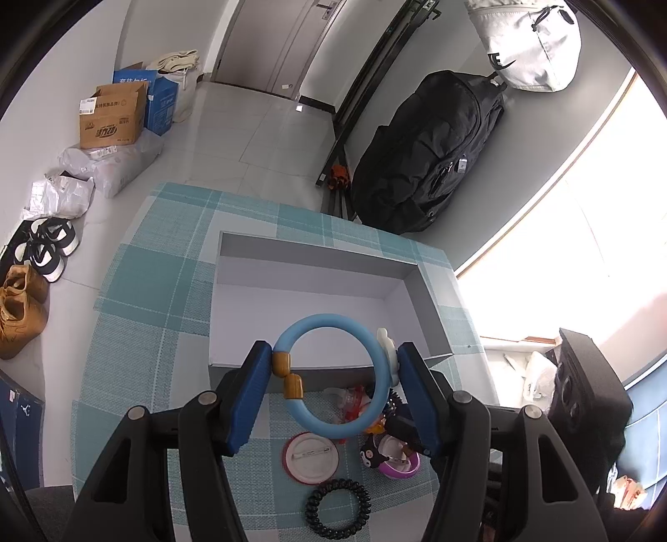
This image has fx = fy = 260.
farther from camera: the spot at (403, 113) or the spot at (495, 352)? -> the spot at (495, 352)
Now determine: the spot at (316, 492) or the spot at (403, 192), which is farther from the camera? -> the spot at (403, 192)
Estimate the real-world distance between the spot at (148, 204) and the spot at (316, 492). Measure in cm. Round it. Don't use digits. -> thirty-one centimetres
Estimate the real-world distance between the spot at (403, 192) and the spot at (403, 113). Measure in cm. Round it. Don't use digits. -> twenty-one centimetres
